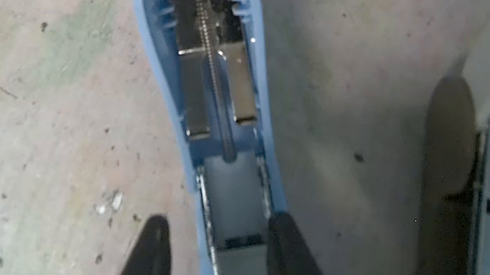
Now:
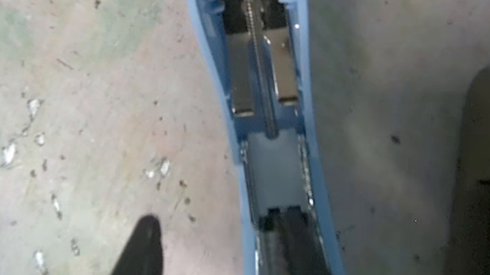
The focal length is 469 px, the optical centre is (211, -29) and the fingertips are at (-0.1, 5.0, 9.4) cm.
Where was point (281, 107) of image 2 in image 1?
[239, 128]
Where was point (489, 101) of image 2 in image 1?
[450, 111]
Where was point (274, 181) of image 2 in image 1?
[233, 209]
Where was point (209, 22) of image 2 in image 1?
[161, 38]
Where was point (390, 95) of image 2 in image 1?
[352, 111]
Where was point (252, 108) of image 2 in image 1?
[208, 130]
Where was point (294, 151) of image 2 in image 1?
[253, 175]
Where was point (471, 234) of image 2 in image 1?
[440, 255]
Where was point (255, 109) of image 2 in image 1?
[211, 131]
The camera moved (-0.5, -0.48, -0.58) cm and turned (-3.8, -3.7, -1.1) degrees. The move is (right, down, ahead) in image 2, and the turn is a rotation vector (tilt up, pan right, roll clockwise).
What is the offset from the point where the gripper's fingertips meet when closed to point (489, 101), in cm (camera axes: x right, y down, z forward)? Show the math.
In image 1: (450, 111)
Lens distortion: small
Without the rotation = (450, 111) rotated by (3.8, 3.7, 1.1) degrees = (482, 87)
Disparity in y = 87 - 101 = -14 px
Pixels from centre = 87 - (-29) = 116 px
Depth = (focal length × move down - pixels from centre × move ahead) / disparity = (469 × (-0.48) - 116 × (-0.58)) / (-14) = (-225.12 - (-67.28)) / (-14) = -157.84 / (-14) = 11.3 cm
Right of the camera ≈ 6.7 cm
Down from the camera ≈ 2.9 cm
From the fingertips = (right, down, depth) - fingertips = (6.7, 2.9, 11.3) - (-0.1, 5.0, 9.4) = (6.8, -2.1, 1.9) cm
Would the fingertips close on that exact spot? no
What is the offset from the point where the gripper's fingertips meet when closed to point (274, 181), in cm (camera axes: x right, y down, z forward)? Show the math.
In image 1: (233, 209)
Lens distortion: small
Without the rotation = (233, 209) rotated by (3.8, 3.7, 1.1) degrees = (258, 173)
Disparity in x = 258 - 274 = -16 px
Pixels from centre = 258 - 211 = 47 px
Depth = (focal length × move right - pixels from centre × move ahead) / disparity = (469 × (-0.5) - 47 × (-0.58)) / (-16) = (-234.5 - (-27.26)) / (-16) = -207.24 / (-16) = 13.0 cm
Right of the camera ≈ 1.7 cm
Down from the camera ≈ 5.4 cm
From the fingertips = (right, down, depth) - fingertips = (1.7, 5.4, 13.0) - (-0.1, 5.0, 9.4) = (1.8, 0.4, 3.6) cm
Would the fingertips close on that exact spot? no
